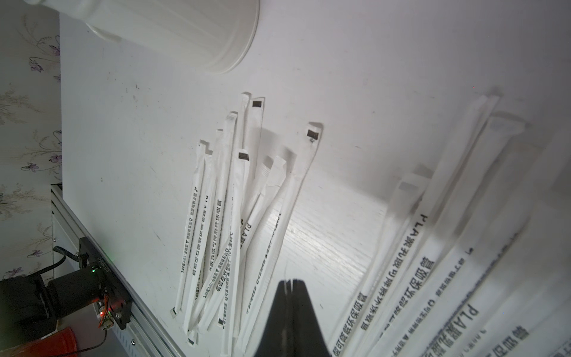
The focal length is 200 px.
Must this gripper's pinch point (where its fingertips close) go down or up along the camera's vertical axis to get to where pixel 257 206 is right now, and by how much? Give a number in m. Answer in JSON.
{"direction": "up", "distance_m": 0.026}

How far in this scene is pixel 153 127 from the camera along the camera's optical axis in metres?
0.263

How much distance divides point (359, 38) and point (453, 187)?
4.14 inches

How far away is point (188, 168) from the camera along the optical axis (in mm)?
235

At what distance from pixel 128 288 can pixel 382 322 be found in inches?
16.20

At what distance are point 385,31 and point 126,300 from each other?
48.8 centimetres

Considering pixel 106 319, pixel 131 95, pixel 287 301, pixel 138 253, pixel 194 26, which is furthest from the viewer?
pixel 106 319

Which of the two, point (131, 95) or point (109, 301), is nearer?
point (131, 95)

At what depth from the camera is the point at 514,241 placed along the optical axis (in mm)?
106

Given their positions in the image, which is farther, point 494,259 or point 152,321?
point 152,321

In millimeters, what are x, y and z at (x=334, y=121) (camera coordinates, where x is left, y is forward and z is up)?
(-34, 147, 38)

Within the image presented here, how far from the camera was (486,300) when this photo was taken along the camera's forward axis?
0.113m

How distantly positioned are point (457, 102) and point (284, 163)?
11.3cm

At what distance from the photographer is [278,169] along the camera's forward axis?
16.5 cm

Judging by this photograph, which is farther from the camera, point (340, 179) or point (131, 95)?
point (131, 95)

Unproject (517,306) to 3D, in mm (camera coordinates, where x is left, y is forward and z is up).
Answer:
(-124, 107, -65)

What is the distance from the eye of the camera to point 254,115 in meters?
0.179

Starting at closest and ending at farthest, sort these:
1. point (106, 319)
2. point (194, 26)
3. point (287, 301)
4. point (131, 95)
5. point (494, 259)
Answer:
point (287, 301), point (494, 259), point (194, 26), point (131, 95), point (106, 319)

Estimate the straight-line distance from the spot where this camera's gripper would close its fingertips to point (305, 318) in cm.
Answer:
2.6

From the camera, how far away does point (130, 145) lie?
0.970ft

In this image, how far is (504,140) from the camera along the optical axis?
0.340ft

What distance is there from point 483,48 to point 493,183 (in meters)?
0.067

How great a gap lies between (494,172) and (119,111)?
0.423m

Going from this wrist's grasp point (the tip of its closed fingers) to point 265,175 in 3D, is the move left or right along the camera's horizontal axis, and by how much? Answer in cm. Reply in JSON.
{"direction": "left", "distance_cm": 2.0}

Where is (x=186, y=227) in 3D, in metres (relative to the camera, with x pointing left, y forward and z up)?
(0.125, 0.246, -0.058)

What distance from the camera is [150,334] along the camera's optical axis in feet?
1.070

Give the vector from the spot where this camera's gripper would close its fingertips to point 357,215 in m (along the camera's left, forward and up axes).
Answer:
(-0.050, 0.051, 0.025)
